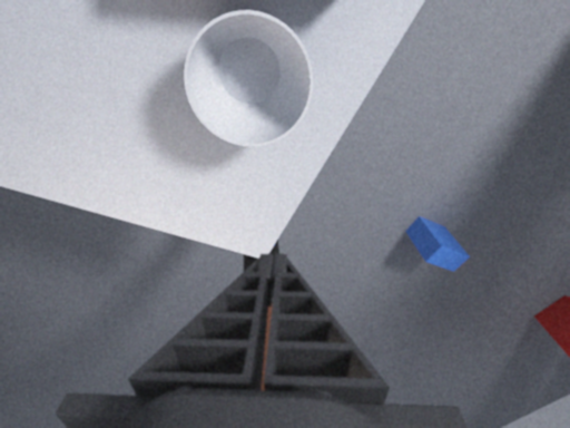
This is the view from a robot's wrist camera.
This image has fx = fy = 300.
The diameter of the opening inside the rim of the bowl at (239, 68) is 12.3 cm.
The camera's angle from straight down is 37°.
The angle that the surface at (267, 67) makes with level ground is 0°.
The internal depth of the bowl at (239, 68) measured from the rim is 6.5 cm.
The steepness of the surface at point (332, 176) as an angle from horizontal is 0°.
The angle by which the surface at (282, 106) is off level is 61°.
